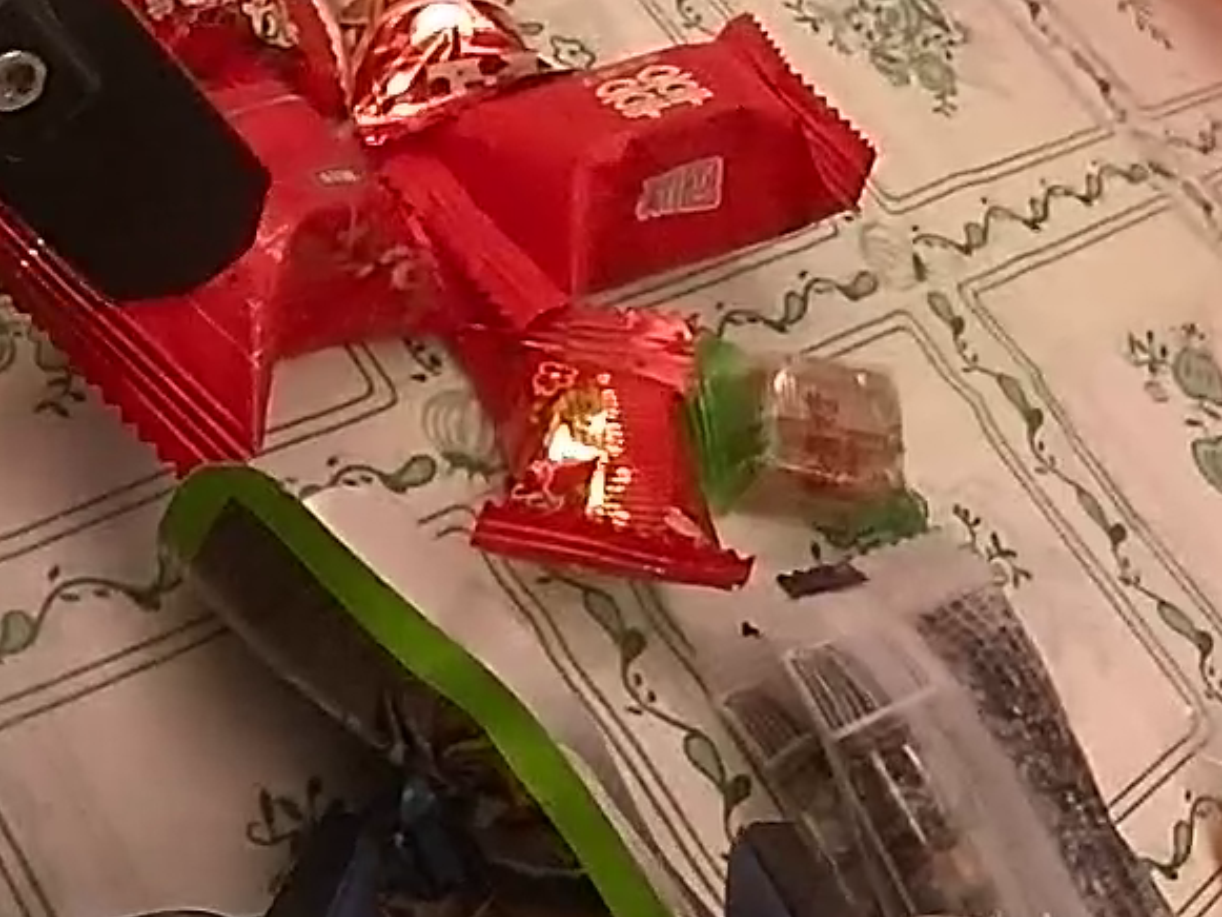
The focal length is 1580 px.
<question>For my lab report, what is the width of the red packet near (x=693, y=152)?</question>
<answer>0.030 m</answer>
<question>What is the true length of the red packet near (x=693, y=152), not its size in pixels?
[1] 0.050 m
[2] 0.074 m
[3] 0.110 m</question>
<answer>[1] 0.050 m</answer>
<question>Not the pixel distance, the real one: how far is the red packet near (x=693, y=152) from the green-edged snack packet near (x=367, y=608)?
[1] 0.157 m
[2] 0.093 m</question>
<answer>[2] 0.093 m</answer>
